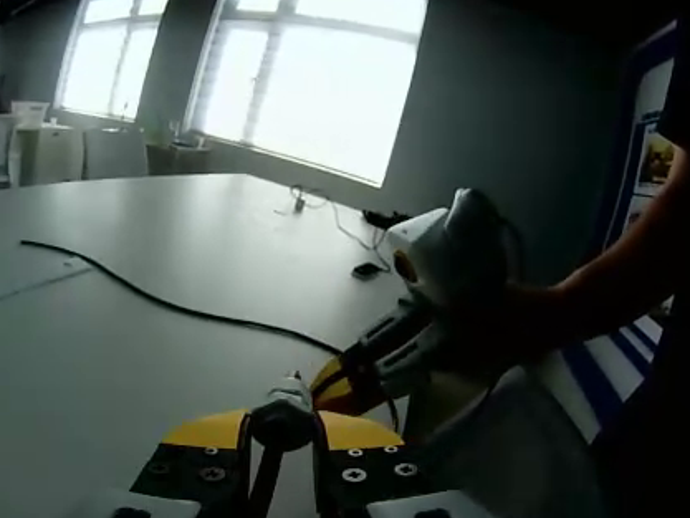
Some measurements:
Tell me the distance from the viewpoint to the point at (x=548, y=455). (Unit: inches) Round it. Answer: About 10 inches.
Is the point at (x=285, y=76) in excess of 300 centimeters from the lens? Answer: No.
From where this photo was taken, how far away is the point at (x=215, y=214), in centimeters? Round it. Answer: About 108 centimeters.
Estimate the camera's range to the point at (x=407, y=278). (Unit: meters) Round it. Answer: About 0.26 meters.
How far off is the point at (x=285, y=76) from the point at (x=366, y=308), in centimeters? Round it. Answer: About 240 centimeters.
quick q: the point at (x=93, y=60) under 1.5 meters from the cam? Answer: No.
